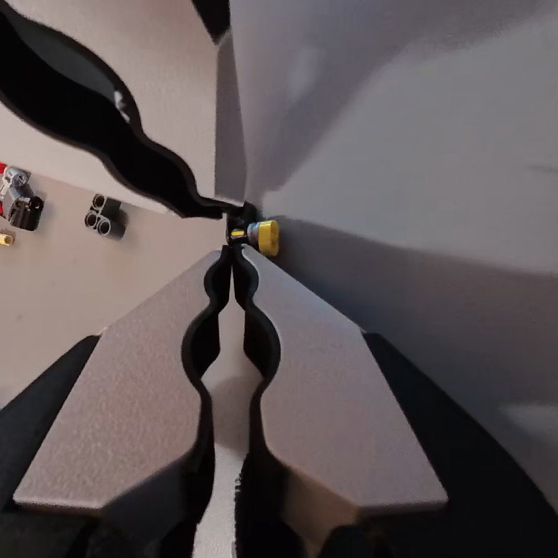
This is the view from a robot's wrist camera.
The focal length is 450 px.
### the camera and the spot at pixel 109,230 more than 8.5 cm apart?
Yep

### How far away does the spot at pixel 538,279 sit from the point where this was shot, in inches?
4.8 in

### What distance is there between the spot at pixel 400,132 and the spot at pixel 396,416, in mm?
91 mm

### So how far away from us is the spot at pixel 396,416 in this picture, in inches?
3.1 in

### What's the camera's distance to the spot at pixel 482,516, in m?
0.064 m

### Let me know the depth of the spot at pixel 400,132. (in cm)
13.9 cm

